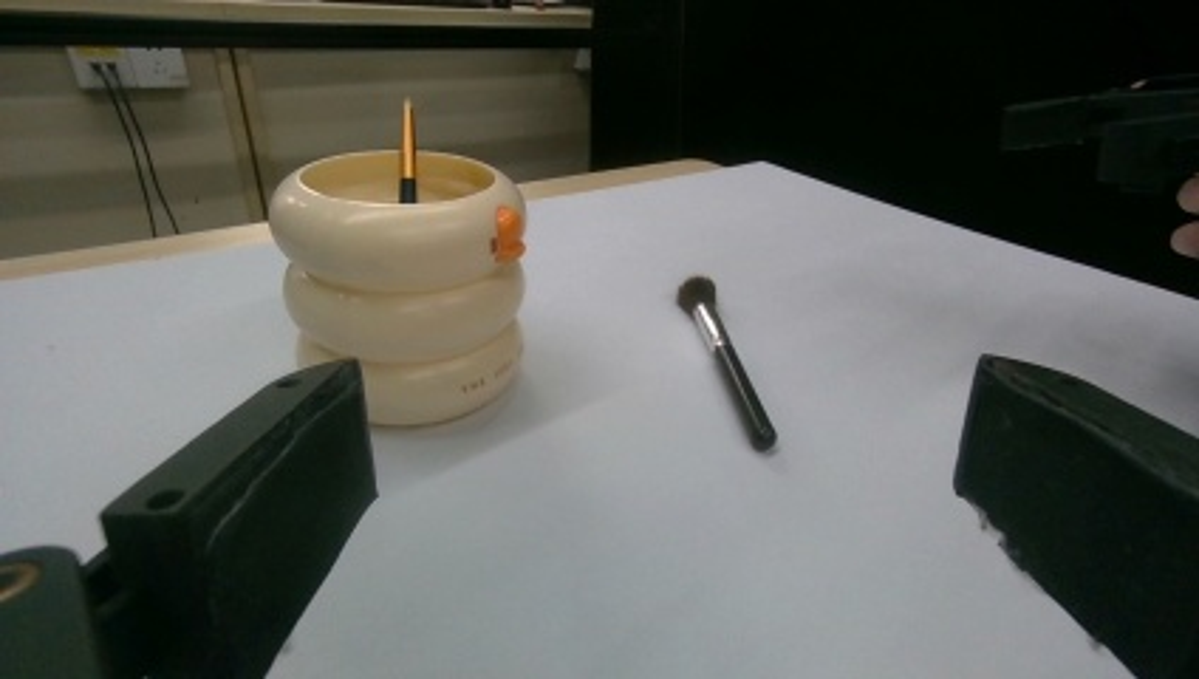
Question: What gripper opening do I need for the cup @ (400, 284) (cm)?
Answer: 9.7 centimeters

Question: depth check: the cup @ (400, 284) vs the makeup brush @ (728, 366), which is farther
Answer: the makeup brush

Question: Find the real distance, not the image one, between the cup @ (400, 284) and the makeup brush @ (728, 366). Measure in cm.
Answer: 16.8 centimeters

